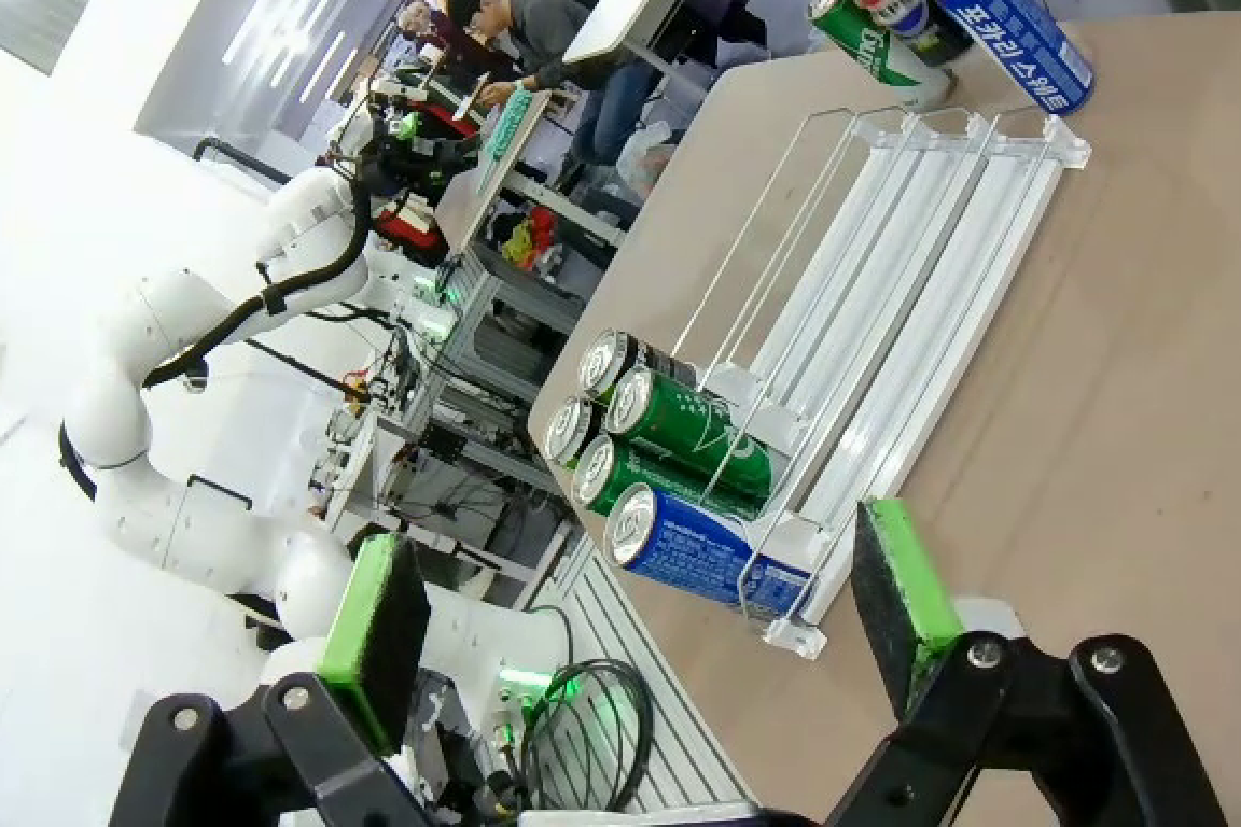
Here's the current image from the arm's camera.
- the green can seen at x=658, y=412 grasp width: 4.7 centimeters
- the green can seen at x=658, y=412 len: 12.4 centimeters
